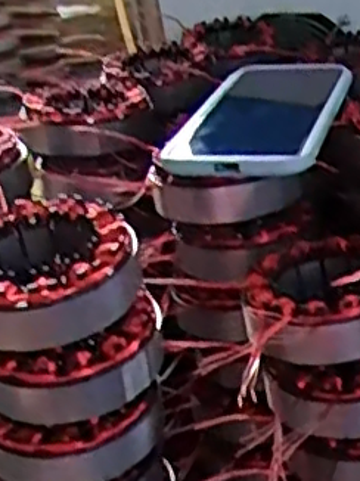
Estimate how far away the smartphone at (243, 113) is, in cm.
51.4
